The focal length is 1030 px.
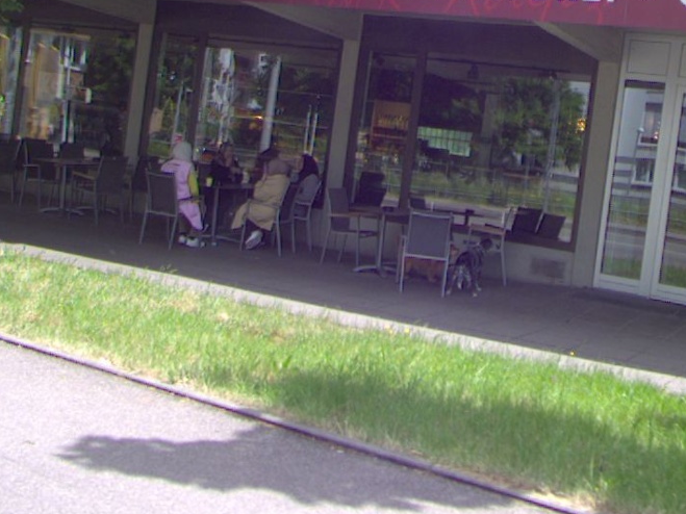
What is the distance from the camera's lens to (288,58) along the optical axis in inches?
739

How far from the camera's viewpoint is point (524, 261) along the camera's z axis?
12723mm

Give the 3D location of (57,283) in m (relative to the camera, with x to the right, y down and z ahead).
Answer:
(-2.33, 0.20, 8.73)

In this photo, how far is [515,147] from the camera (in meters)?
18.9

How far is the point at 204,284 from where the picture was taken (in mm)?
10488

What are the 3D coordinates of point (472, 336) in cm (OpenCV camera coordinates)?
(119, 68, 930)

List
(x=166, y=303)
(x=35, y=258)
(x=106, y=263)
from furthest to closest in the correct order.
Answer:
1. (x=106, y=263)
2. (x=35, y=258)
3. (x=166, y=303)

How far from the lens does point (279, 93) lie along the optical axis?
2126 cm

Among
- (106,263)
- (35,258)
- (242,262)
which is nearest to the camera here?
(35,258)

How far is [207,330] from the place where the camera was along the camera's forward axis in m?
7.66

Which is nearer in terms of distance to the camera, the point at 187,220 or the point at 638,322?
the point at 638,322

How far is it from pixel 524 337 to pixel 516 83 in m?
9.95

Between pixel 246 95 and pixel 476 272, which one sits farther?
pixel 246 95

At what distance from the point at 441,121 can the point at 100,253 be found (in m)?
9.75

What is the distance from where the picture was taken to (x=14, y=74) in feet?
66.4

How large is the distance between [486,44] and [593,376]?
6.42 metres

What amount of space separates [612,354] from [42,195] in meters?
10.8

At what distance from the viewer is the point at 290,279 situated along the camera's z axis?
11.4 m

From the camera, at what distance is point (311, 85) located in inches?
767

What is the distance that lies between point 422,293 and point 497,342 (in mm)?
2443

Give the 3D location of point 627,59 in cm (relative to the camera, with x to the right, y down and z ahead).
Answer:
(341, -227, 1195)

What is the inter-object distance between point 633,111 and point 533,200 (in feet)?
11.1

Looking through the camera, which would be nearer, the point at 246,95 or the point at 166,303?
the point at 166,303
